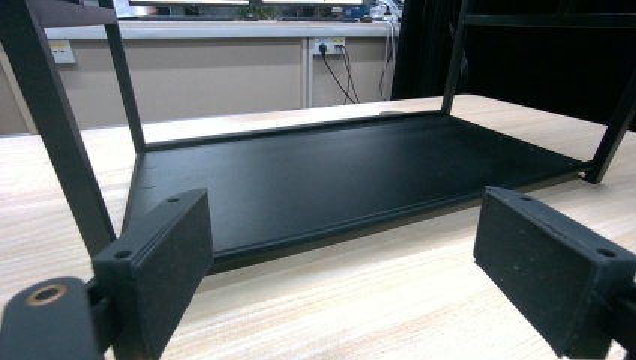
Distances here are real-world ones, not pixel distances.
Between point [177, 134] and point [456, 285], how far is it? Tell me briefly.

Point [456, 285] and point [177, 134] sit about 0.34 m from each other.

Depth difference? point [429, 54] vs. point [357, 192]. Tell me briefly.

Relative to point [357, 192], point [429, 54] is further back by 1.12 m.

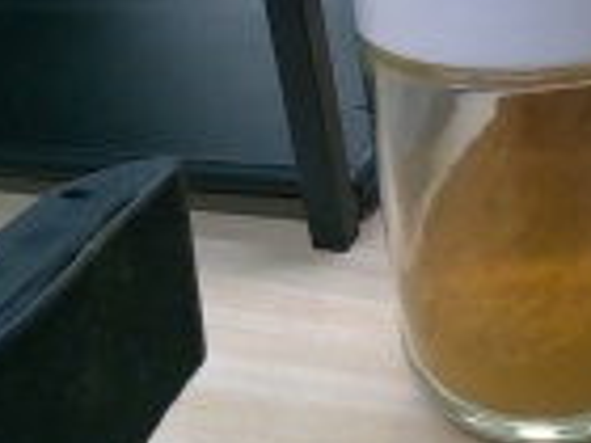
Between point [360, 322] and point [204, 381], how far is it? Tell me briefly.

Point [204, 381] and point [360, 322] sit about 0.04 m from each other.

